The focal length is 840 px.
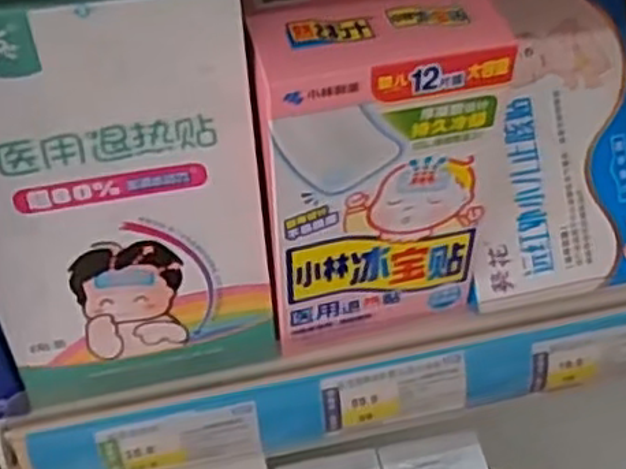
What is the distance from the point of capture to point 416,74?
27.0cm

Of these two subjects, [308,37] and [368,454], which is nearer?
[308,37]

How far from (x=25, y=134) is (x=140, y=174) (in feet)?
0.13

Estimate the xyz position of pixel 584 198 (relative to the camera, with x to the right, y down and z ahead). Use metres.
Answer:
(0.122, -0.016, 0.368)

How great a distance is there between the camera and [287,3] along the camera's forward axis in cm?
28.9

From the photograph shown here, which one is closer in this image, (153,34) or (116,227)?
(153,34)

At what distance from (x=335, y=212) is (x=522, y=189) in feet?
0.33

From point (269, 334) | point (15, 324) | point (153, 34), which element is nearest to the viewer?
point (153, 34)

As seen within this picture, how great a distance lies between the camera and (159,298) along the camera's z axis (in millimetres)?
326

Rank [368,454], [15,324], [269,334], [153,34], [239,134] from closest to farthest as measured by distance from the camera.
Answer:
[153,34], [239,134], [15,324], [269,334], [368,454]

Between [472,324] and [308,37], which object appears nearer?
[308,37]

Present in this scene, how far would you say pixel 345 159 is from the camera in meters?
0.29

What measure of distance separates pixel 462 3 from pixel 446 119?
0.04m

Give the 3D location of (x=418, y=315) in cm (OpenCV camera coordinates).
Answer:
(4.7, 3.5, 36.6)

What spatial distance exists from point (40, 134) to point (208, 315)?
0.10 metres

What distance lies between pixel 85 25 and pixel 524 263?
0.692 feet

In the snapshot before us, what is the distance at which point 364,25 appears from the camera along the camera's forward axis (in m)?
0.28

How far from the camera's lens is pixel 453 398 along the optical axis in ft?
1.24

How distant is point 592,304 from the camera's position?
1.233 feet

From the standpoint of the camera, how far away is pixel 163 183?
11.65 inches

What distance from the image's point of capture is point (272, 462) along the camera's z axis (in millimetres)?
416

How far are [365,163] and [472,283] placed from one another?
9.9 centimetres

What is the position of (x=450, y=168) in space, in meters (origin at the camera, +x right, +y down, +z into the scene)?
(0.051, -0.024, 0.308)
